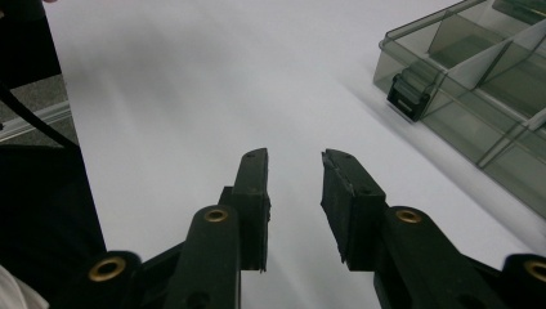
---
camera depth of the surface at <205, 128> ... 0.201 m
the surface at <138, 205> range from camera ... 0.167 m
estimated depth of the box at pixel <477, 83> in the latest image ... 0.208 m
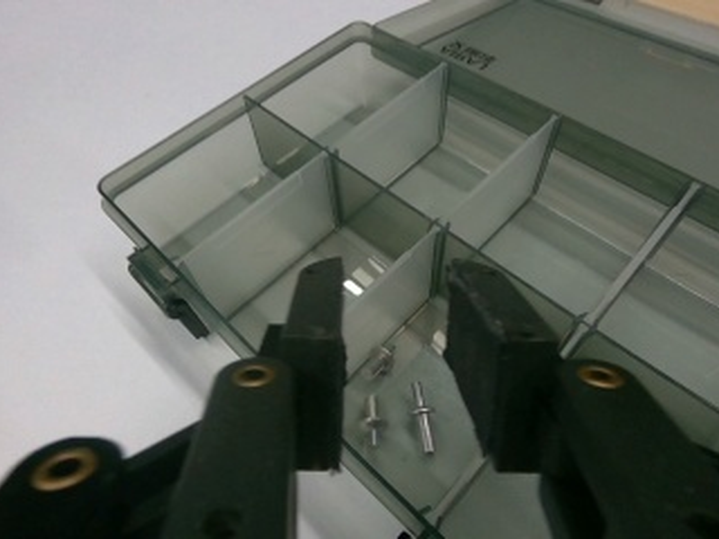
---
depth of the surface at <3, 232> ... 0.209 m
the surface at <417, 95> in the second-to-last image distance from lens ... 0.175 m
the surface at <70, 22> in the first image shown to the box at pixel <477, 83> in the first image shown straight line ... 0.385 m
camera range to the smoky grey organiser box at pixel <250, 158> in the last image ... 0.207 m
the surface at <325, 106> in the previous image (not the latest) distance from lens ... 0.209 m
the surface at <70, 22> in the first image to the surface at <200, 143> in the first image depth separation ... 0.099 m
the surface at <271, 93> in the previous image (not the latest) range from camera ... 0.219 m
